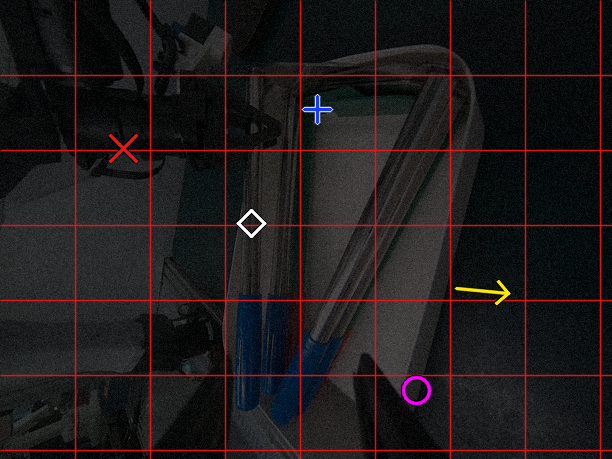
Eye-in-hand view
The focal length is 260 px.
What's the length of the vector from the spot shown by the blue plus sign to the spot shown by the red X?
The vector from the spot shown by the blue plus sign to the spot shown by the red X has a length of 22.6 centimeters.

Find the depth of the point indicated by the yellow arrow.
Looking through the camera, the point indicated by the yellow arrow is about 22.9 centimeters away.

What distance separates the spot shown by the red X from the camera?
The spot shown by the red X appears at a camera distance of 23.0 centimeters.

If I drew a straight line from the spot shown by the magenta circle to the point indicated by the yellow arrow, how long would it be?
Measured in 3D, the distance from the spot shown by the magenta circle to the point indicated by the yellow arrow is 11.3 centimeters.

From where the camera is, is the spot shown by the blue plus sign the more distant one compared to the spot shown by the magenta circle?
yes

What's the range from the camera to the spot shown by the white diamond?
The z-distance from the camera to the spot shown by the white diamond is 28.1 centimeters.

